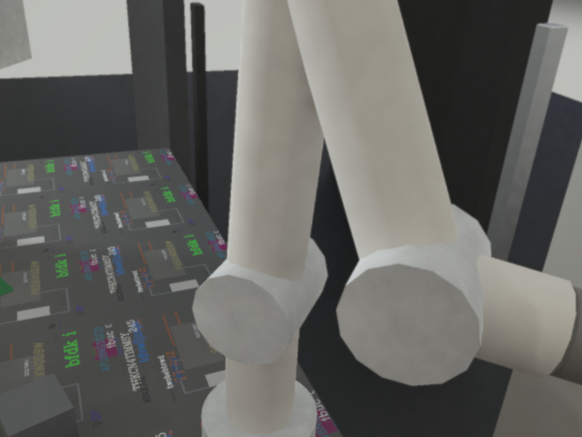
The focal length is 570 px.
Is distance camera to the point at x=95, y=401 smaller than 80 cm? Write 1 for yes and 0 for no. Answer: 1
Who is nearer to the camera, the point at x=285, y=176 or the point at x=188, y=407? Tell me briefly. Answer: Should be the point at x=285, y=176.
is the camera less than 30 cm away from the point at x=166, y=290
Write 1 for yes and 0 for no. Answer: 0
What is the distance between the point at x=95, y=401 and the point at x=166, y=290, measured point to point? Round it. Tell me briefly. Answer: ~17 cm
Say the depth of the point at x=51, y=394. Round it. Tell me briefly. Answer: Estimated at 43 cm.
